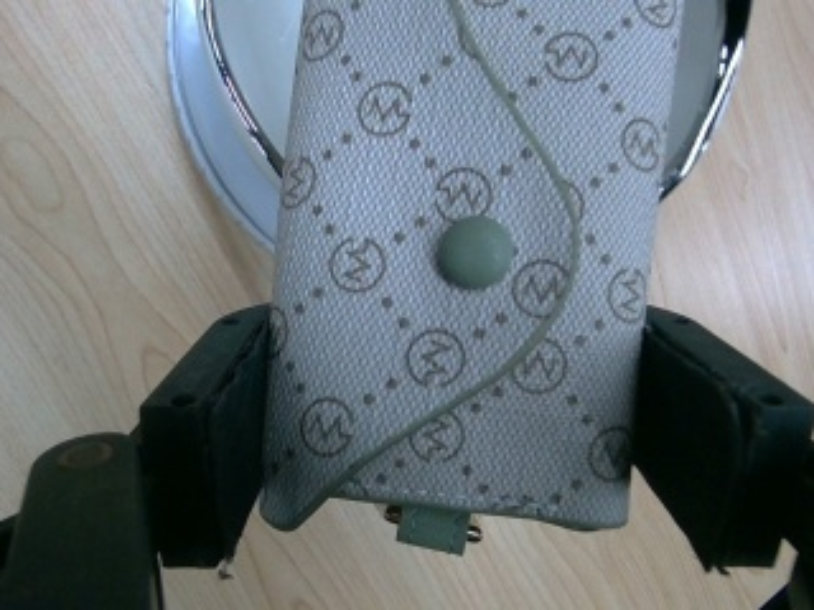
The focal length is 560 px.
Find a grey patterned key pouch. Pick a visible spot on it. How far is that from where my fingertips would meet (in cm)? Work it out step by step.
Where the fingertips would meet: at (444, 336), depth ≈ 11.2 cm
Grey patterned key pouch: at (474, 163), depth ≈ 8.0 cm
Ahead = object depth - fingertip depth = 8.0 - 11.2 = -3.2 cm
Right of the fingertips ≈ 0.2 cm
Down from the fingertips ≈ -2.7 cm
Total distance = √(ahead² + right² + down²) = √((-3.2)² + 0.2² + (-2.7)²) = 4.2 cm
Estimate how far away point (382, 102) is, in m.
0.080
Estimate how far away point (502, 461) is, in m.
0.082
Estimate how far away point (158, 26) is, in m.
0.181
